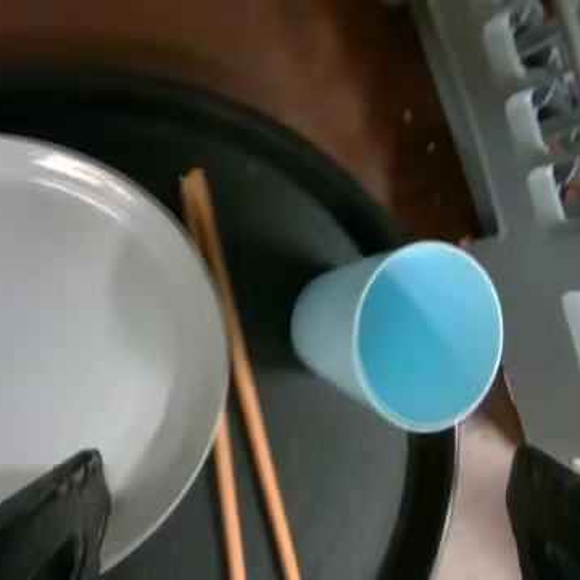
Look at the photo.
The lateral shift required before the jaws line up with the plate at x=12, y=345 is 12.8 cm to the left.
The lateral shift required before the jaws line up with the cup at x=398, y=327 is 4.6 cm to the right.
The lateral shift required before the jaws line up with the round black tray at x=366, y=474 is 3.2 cm to the right.
In camera coordinates, the plate at x=12, y=345 has a depth of 22.3 cm.
The cup at x=398, y=327 lies ahead of the gripper tips, along the gripper axis, by 16.7 cm.
In the pointing direction, the distance still to close between the jaws and the round black tray is 15.5 cm.
